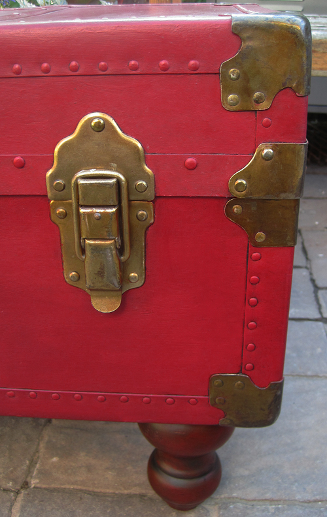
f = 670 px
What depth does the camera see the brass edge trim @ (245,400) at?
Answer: 53.6 centimeters
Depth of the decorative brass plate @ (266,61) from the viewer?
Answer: 44.8 centimeters
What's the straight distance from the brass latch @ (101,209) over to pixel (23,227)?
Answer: 6.5 centimeters
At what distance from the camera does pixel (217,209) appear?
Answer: 48.4 centimeters
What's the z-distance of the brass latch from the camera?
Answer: 47.6 centimeters
